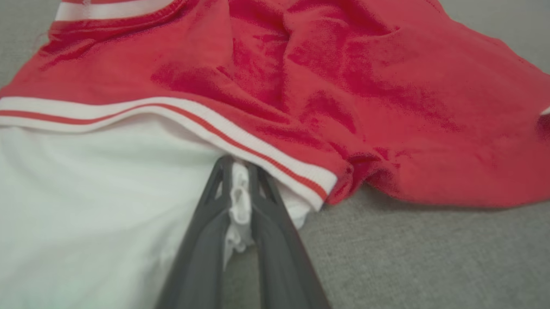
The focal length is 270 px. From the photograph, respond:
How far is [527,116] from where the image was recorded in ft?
0.525

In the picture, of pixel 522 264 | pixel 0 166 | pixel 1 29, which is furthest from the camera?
pixel 1 29

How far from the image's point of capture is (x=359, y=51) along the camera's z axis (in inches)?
6.76

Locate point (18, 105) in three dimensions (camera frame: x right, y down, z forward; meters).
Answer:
(-0.120, -0.023, 0.109)

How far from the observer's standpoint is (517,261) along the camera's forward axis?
12.5 centimetres

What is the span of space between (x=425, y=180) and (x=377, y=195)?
24 millimetres

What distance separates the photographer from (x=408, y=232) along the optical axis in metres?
0.121

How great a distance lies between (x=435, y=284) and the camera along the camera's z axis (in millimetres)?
111

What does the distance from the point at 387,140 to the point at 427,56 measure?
0.223 ft

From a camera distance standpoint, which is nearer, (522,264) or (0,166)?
(0,166)

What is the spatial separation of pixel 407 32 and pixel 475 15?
18.8 centimetres

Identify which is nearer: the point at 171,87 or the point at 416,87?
the point at 171,87

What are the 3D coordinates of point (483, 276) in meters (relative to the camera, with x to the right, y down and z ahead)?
(0.087, 0.051, 0.118)

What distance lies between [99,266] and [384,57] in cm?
18.0

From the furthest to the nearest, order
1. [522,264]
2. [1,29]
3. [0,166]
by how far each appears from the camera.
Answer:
1. [1,29]
2. [522,264]
3. [0,166]

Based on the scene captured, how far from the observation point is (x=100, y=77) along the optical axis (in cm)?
13.0

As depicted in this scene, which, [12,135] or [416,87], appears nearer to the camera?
[12,135]

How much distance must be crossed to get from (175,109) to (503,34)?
0.321 metres

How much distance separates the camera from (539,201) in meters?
0.149

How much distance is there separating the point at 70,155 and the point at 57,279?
0.050 metres

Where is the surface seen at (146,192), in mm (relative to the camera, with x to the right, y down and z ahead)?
(-50, 15, 100)

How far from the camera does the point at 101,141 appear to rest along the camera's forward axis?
0.107 metres

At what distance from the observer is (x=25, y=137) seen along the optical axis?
0.337ft
